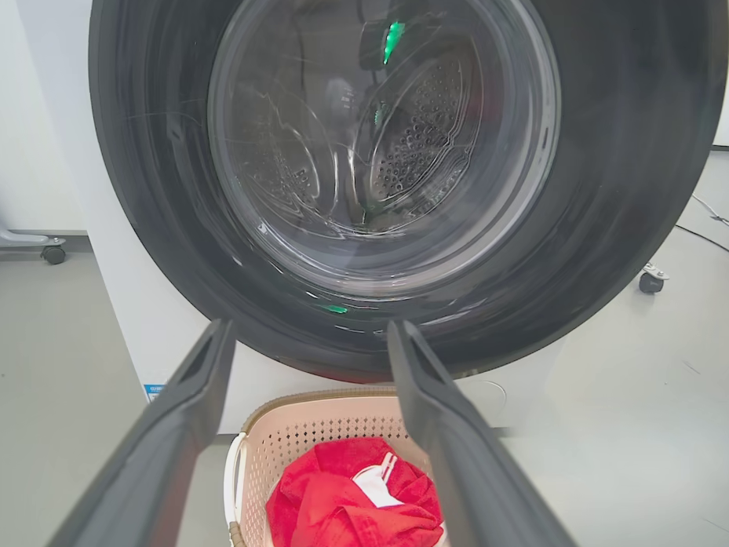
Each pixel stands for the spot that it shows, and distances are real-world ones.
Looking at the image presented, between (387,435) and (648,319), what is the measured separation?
776mm

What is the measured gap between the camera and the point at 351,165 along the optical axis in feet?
1.376

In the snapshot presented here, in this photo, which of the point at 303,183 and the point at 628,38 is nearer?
the point at 628,38

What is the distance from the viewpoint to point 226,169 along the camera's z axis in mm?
381

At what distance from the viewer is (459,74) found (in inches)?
14.57

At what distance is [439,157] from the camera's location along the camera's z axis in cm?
41.6

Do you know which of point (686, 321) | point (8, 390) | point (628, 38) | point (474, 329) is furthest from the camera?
point (686, 321)

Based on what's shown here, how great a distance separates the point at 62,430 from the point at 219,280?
434 mm

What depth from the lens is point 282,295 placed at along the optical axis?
1.346 ft

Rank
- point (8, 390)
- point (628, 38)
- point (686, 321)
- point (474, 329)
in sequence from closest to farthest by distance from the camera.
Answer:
point (628, 38) < point (474, 329) < point (8, 390) < point (686, 321)

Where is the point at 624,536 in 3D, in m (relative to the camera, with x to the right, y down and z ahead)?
(0.334, 0.339, 0.527)

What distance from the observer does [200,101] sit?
1.101 feet

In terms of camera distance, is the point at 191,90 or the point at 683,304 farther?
the point at 683,304

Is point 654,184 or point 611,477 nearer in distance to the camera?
point 654,184

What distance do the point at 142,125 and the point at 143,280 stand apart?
0.593 feet

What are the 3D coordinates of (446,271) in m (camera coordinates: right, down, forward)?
(0.086, -0.001, 0.423)

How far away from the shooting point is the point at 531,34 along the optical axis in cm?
32.6

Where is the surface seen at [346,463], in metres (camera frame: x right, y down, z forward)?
(-0.023, 0.241, 0.492)

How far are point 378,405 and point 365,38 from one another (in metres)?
0.426

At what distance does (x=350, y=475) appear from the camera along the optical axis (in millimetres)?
476

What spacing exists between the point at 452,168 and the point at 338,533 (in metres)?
0.388

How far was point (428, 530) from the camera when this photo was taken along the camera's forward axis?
1.336 ft

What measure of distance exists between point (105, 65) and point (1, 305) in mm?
829
